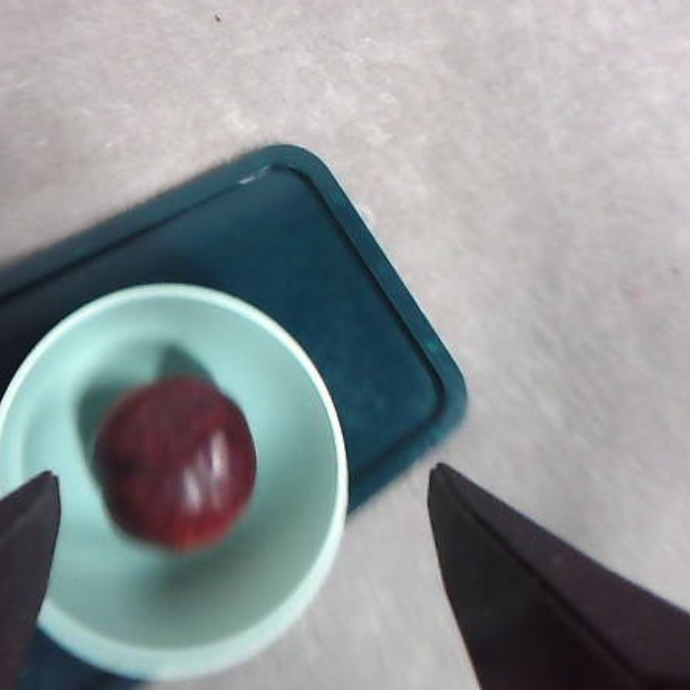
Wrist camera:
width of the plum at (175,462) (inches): 2.2
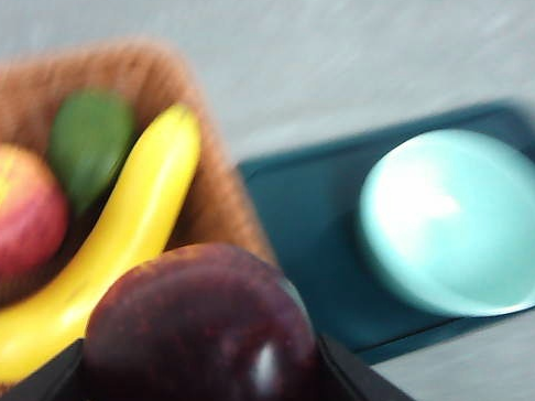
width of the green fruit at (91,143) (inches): 1.8
